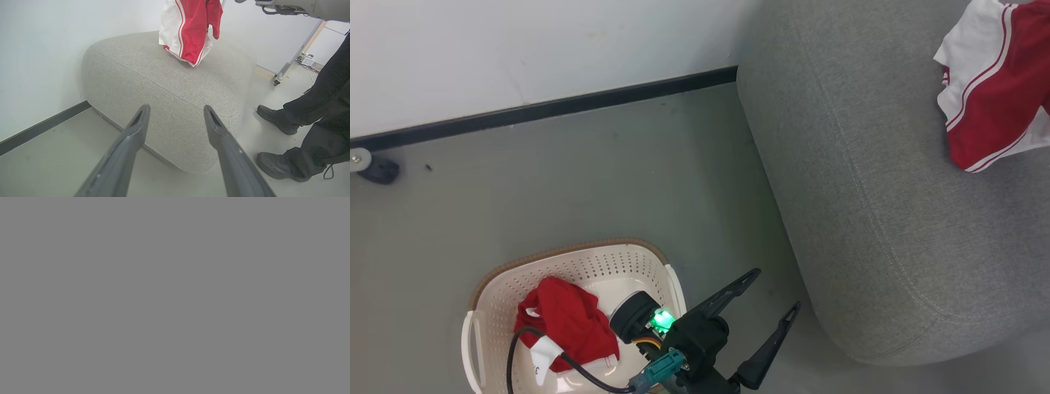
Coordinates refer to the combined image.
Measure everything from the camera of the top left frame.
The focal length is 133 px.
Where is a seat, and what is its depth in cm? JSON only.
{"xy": [169, 90], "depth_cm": 34.6}
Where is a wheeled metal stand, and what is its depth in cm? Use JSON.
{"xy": [284, 68], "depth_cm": 148.0}
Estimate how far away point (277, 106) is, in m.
1.09
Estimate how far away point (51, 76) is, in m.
0.43
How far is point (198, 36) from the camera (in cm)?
35.1
